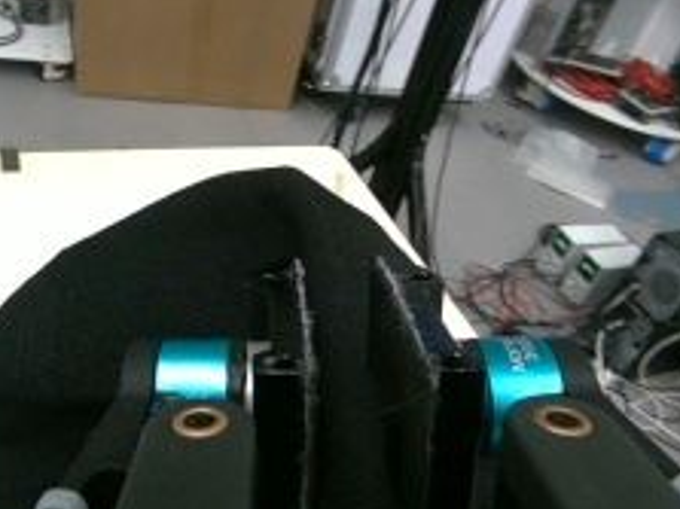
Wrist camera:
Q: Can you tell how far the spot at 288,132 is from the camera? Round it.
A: Looks like 2.3 metres.
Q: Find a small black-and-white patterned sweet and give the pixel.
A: I'd need a view that shows the small black-and-white patterned sweet, and this one doesn't.
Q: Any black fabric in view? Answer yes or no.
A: yes
